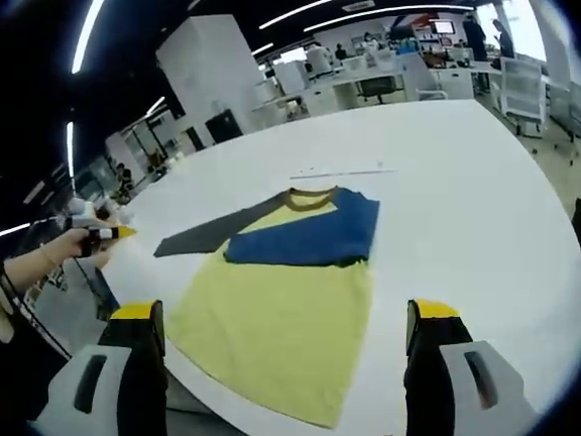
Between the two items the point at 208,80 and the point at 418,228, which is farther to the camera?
the point at 208,80

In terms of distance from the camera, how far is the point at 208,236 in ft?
1.798

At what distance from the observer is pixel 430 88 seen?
1.452 m

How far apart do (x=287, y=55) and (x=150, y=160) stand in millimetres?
4687

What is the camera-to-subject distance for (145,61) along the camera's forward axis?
264.4cm

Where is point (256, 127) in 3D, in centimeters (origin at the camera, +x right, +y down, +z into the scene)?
(-50.7, -136.3, 300.0)

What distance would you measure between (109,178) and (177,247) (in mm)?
5846

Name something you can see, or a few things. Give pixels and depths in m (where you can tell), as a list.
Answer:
- blue sleeve [313, 235]: 0.401 m
- white table [469, 180]
- dark grey sleeve [202, 235]: 0.565 m
- white pillar [207, 74]: 2.397 m

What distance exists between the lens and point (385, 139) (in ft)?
1.925

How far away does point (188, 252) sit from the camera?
0.525 meters

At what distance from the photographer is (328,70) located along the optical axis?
3.572m

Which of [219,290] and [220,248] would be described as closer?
[219,290]

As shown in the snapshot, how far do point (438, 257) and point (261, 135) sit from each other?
109.8 cm

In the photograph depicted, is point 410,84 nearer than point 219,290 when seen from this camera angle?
No

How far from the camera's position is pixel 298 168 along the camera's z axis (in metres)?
0.653

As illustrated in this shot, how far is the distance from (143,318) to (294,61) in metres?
2.687

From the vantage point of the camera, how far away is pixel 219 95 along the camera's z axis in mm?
2602

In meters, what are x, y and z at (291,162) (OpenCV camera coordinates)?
(0.002, -0.184, 0.699)
